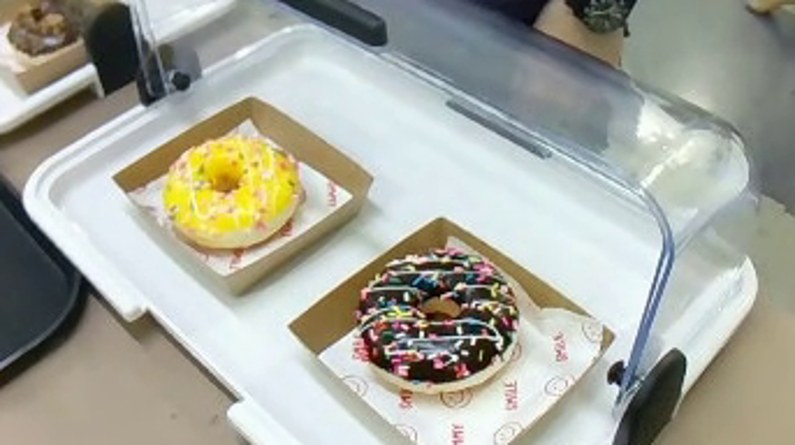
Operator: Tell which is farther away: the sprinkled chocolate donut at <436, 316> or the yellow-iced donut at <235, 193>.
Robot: The yellow-iced donut is more distant.
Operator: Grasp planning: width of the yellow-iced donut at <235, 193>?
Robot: 94mm, roughly.
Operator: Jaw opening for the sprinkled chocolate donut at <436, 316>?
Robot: 91mm wide.
